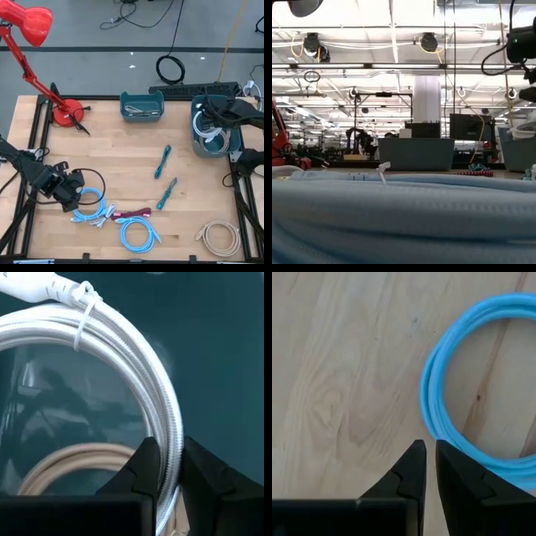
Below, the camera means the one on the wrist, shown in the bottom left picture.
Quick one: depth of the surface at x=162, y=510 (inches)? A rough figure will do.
The surface at x=162, y=510 is at a depth of 4 inches.
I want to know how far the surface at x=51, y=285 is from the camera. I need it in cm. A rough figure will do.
From the viewpoint of this photo, the surface at x=51, y=285 is 10 centimeters away.
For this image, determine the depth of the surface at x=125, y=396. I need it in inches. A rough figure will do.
The surface at x=125, y=396 lies at roughly 9 inches from the camera.
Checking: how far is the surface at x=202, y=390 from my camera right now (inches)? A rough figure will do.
The depth of the surface at x=202, y=390 is 8 inches.
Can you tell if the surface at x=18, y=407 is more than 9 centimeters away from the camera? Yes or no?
yes
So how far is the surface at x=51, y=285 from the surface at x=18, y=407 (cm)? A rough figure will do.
From the surface at x=51, y=285 to the surface at x=18, y=407 it is 13 centimeters.
